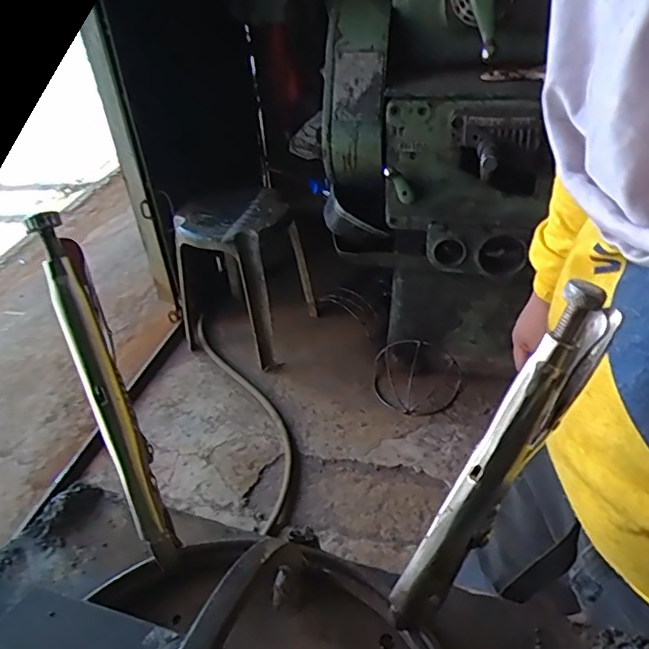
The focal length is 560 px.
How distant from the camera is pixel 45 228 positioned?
0.244m

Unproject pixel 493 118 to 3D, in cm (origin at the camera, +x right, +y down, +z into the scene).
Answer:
(32.6, -39.6, 107.5)

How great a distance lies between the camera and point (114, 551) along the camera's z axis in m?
0.319

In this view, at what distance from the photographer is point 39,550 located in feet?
1.053

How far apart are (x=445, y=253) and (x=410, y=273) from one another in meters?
0.197

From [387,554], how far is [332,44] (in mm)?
1061

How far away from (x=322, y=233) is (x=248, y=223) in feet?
0.886

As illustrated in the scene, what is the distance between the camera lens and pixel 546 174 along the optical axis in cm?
111.5

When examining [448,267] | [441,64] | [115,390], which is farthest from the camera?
[448,267]

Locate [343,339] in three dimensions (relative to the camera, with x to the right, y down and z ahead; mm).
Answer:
(60, 49, 1772)

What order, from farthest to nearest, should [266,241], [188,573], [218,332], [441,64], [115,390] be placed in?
[218,332] → [266,241] → [441,64] → [188,573] → [115,390]

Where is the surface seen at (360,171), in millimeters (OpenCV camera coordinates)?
(80, -337, 1230)

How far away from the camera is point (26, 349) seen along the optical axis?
5.897 ft

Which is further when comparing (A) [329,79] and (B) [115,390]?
(A) [329,79]

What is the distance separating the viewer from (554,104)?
10.35 inches

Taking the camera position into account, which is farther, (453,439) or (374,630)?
(453,439)

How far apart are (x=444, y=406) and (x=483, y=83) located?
804 millimetres

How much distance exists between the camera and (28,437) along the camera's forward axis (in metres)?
1.475

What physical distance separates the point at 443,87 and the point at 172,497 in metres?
1.077

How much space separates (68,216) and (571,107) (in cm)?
276.4

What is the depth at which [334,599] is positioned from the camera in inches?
11.43

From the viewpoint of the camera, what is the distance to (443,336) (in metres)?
1.554

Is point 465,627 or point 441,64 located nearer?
point 465,627
